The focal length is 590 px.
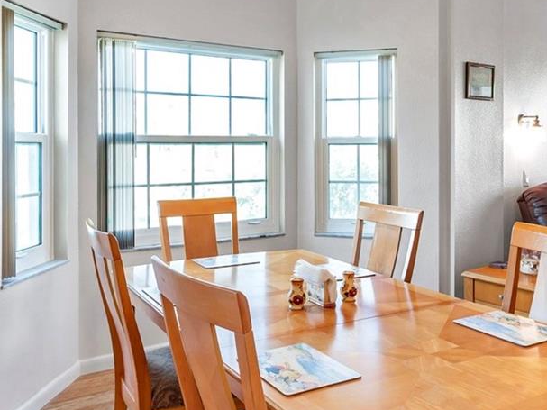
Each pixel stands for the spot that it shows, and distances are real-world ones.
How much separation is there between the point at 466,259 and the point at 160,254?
211 cm

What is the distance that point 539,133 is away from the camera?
15.5 feet

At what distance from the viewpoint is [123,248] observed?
12.0 ft

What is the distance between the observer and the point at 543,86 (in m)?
4.74

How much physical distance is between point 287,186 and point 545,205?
6.12 ft

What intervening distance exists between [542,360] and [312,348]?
1.98 feet

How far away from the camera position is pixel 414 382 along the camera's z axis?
56.8 inches

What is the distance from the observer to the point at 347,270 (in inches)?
97.7

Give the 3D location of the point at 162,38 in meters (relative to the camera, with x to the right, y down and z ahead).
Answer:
(-0.68, -1.06, 3.67)

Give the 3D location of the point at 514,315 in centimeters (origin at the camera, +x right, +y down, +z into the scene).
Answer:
(79, 35, 193)

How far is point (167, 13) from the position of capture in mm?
3678

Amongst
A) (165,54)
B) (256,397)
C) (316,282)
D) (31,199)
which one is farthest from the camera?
(165,54)

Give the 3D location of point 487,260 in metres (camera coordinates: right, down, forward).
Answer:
(1.58, 0.39, 4.32)

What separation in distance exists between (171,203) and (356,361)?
5.75ft

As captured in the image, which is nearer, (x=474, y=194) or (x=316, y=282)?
(x=316, y=282)

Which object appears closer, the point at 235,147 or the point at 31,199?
the point at 31,199

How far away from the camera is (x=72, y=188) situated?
134 inches

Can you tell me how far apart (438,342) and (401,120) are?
263cm

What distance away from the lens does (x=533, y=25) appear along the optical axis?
181 inches

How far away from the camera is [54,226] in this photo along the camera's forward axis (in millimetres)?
3372

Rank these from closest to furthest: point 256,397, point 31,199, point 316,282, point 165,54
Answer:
point 256,397, point 316,282, point 31,199, point 165,54

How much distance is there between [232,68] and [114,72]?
874mm

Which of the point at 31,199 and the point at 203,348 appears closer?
the point at 203,348
